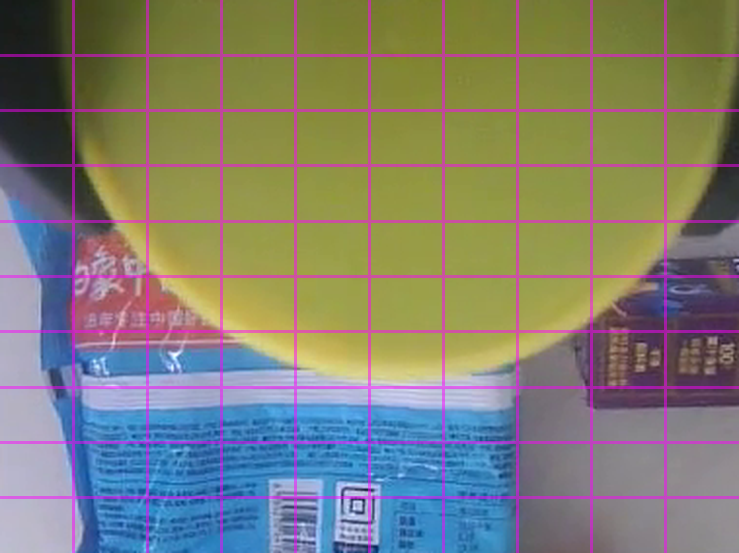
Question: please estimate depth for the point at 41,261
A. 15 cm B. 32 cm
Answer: B.

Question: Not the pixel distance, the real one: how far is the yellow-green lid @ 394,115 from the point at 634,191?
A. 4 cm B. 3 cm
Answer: B.

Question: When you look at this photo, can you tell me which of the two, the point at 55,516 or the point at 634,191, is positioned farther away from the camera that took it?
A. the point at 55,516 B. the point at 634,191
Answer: A.

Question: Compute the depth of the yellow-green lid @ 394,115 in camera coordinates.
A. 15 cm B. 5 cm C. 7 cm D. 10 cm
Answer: D.

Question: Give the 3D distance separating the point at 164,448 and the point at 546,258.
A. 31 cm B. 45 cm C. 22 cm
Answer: C.

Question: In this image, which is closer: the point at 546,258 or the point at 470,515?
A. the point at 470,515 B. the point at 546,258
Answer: B.

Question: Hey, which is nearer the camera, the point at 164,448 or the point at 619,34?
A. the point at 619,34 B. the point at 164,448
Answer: A.

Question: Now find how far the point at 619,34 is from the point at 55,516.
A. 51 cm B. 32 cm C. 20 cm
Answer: B.

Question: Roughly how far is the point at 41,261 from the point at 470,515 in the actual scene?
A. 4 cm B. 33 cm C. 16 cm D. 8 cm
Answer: C.

